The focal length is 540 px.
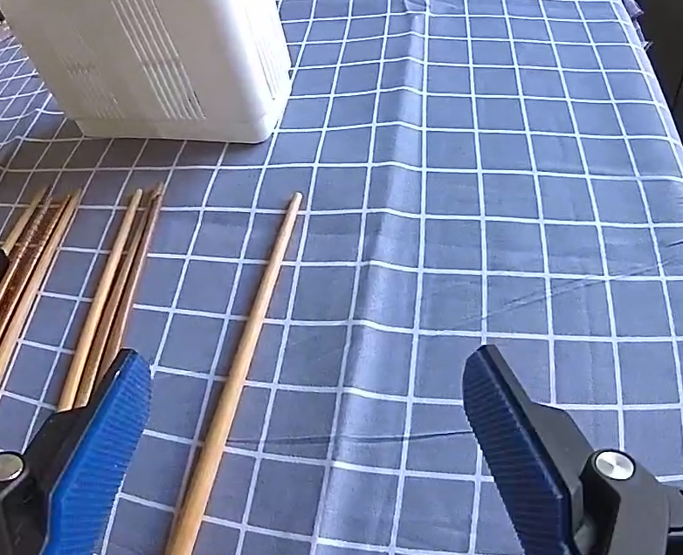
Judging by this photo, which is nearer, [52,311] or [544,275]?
[544,275]

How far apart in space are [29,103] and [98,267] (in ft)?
0.62

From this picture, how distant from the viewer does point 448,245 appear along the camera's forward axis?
8.57 inches

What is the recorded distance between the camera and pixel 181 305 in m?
0.22

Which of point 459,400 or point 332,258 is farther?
point 332,258

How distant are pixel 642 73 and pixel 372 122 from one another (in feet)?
0.53

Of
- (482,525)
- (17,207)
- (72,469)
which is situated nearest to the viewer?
(72,469)

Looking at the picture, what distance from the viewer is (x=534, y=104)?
254mm

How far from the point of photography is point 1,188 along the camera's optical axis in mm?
283

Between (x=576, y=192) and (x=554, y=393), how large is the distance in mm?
94

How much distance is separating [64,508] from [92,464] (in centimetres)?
1.3

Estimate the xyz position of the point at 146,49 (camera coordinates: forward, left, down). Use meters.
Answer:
(0.217, 0.088, -0.103)

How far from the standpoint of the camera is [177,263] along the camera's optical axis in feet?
0.76

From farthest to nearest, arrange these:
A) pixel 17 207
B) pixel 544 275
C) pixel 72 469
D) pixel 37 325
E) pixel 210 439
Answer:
pixel 17 207 > pixel 37 325 > pixel 544 275 > pixel 210 439 > pixel 72 469

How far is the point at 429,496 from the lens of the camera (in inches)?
6.57

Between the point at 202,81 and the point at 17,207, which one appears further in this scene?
the point at 17,207

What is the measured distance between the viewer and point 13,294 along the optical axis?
0.23 m

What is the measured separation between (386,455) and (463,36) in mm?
240

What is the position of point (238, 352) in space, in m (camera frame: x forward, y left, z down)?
(0.202, 0.039, 0.029)

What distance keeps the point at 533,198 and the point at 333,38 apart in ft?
0.55

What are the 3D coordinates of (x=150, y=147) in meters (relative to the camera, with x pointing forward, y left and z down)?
(0.279, 0.105, -0.071)

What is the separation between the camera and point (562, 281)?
201mm

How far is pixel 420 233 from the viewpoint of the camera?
22.3 cm
